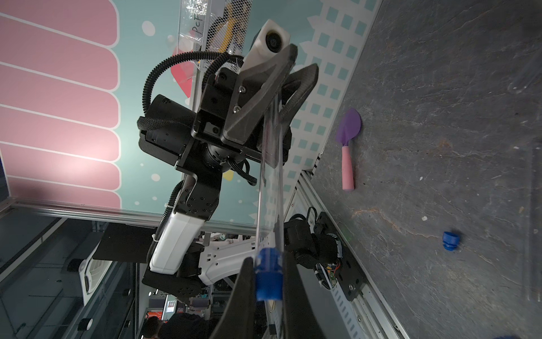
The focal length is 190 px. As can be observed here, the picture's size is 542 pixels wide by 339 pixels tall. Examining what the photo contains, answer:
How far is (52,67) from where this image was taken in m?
0.490

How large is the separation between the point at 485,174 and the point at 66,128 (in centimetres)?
92.5

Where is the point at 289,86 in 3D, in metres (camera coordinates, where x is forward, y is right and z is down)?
(0.163, 0.020, -0.062)

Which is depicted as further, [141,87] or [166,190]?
[166,190]

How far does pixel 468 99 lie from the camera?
0.270m

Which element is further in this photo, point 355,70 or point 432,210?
point 355,70

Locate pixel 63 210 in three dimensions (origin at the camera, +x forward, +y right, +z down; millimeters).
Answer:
(630, -675, 143)

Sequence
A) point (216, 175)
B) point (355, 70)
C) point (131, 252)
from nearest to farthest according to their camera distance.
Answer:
1. point (216, 175)
2. point (355, 70)
3. point (131, 252)

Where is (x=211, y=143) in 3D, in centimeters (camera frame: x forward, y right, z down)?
(19.3, -5.6, -2.0)

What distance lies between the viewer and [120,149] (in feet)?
1.965

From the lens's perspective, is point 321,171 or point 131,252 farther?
point 131,252

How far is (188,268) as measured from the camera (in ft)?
1.300

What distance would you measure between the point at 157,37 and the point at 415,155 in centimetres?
64.3

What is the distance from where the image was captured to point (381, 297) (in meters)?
0.344

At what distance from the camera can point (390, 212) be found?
1.167 feet

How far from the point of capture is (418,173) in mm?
319

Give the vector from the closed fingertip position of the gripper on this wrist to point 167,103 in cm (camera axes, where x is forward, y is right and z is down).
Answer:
(13.2, -11.9, -11.8)

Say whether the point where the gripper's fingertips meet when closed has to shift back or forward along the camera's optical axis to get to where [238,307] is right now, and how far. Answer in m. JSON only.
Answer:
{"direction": "back", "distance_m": 0.028}

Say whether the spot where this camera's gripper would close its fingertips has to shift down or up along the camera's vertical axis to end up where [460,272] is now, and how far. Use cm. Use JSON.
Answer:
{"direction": "down", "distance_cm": 8.1}

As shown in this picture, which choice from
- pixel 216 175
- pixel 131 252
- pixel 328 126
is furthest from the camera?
pixel 131 252

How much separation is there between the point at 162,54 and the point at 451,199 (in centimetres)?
68.2

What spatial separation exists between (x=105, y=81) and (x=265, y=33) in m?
0.544

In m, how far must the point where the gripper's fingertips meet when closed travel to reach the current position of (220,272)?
0.365

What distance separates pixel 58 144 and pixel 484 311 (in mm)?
967

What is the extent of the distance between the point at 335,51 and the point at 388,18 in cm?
15.8

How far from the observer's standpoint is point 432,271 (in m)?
0.277

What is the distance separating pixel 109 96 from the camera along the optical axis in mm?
537
